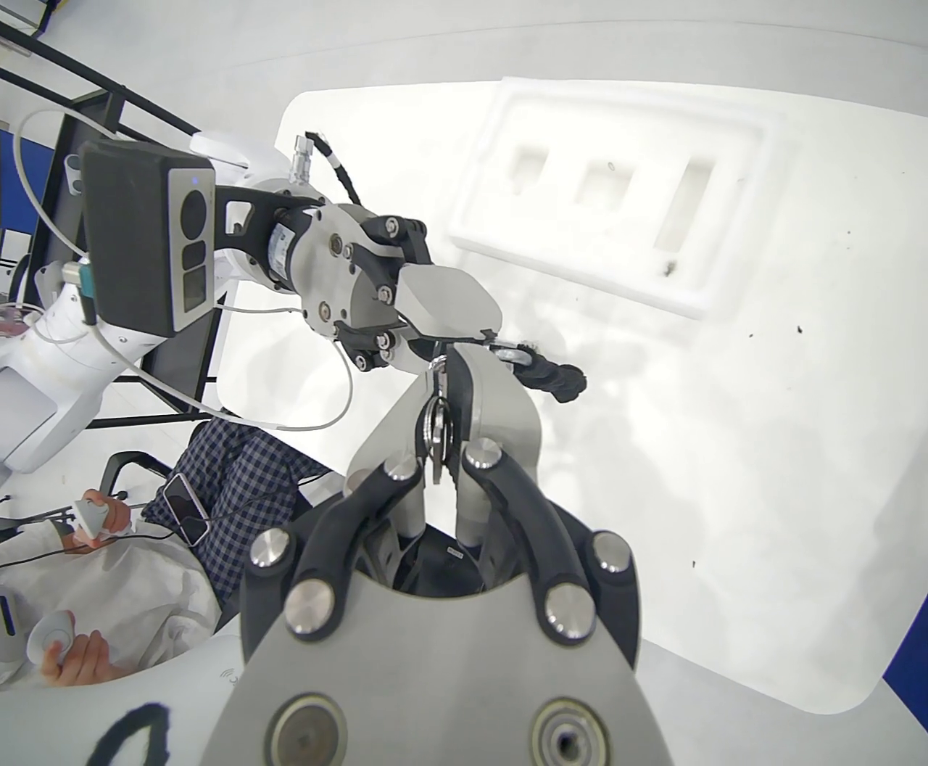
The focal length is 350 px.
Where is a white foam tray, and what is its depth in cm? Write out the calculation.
Position in the image: (629, 192)
Edges: (479, 139), (746, 220)
Size in the image = √((746 - 479)² + (220 - 139)²) = 279 px
True size ≈ 31.4 cm
Distance from the camera = focal length · true size / size in the image = 350 · 31.4 / 279 = 39.4 cm
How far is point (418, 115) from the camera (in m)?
0.50
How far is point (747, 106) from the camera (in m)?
0.32
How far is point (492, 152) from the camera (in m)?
0.42
